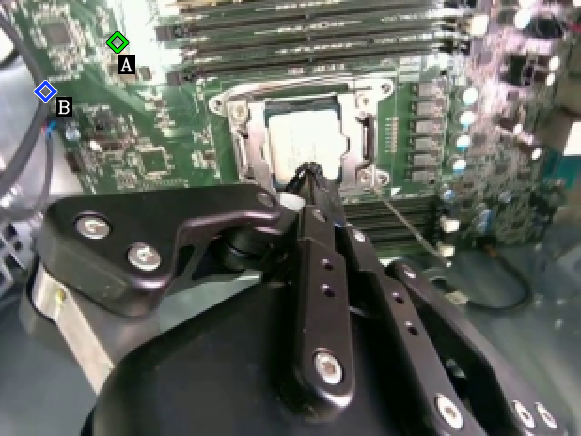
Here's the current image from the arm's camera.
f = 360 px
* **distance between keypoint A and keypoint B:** 1.8 inches
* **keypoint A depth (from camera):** 7.4 inches
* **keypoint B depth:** 7.3 inches
